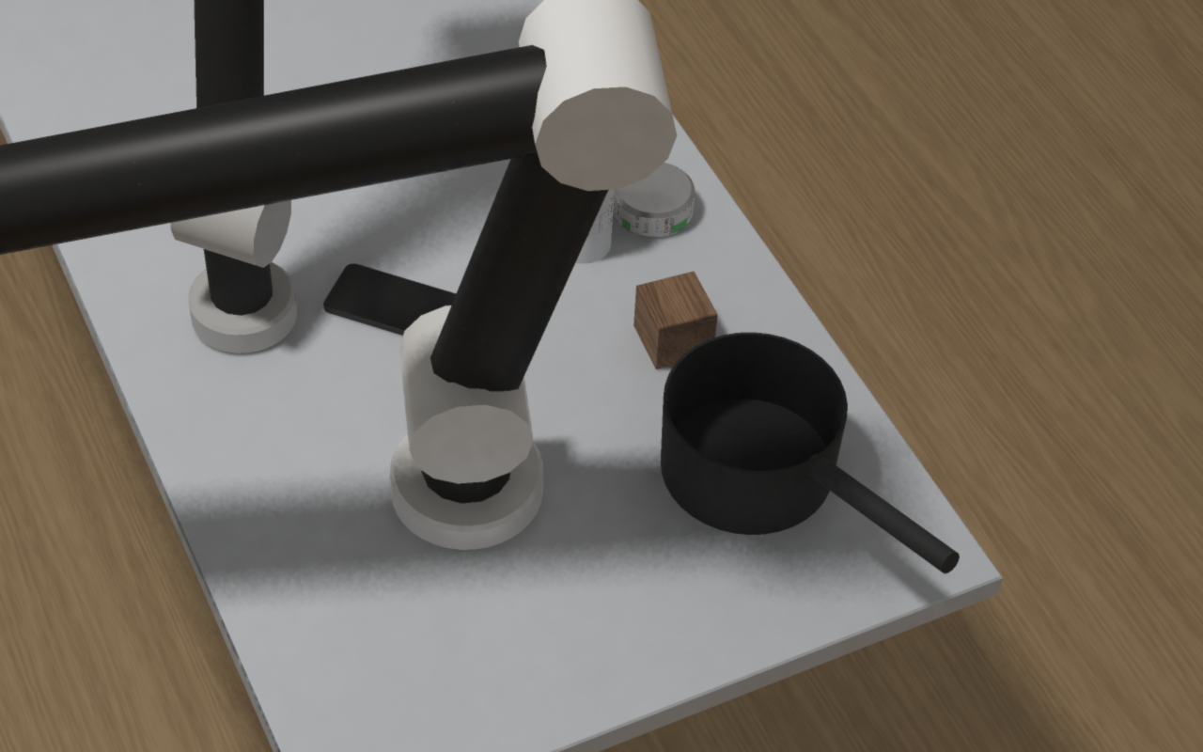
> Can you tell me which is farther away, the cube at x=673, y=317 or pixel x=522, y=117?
the cube at x=673, y=317
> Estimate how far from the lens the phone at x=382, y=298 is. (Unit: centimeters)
228 centimetres
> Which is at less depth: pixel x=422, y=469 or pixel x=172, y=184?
pixel x=172, y=184
